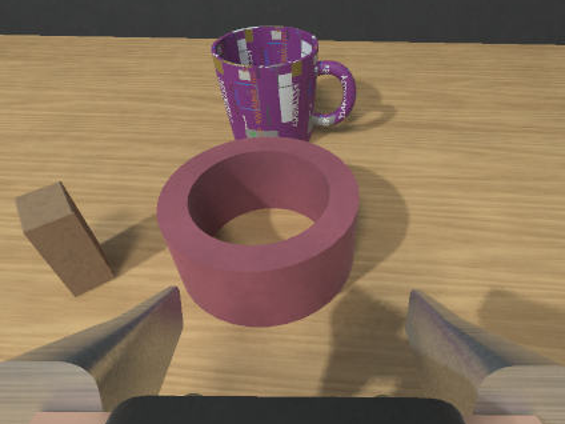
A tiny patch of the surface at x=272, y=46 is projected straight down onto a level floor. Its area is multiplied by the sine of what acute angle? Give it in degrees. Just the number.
3

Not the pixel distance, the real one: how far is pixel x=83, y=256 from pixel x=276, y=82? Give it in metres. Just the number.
0.161

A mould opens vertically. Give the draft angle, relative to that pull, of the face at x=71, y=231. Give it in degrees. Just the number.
0

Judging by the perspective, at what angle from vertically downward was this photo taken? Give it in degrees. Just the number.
46

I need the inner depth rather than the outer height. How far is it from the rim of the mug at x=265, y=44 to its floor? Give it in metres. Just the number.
0.068

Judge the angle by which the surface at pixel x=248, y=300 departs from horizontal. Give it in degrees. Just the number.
90

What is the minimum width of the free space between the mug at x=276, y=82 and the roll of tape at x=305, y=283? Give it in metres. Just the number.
0.042

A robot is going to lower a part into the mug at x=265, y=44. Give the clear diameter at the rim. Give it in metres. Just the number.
0.073

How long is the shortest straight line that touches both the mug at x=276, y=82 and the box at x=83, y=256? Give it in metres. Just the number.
0.126

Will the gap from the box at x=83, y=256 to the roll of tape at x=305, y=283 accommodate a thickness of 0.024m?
yes

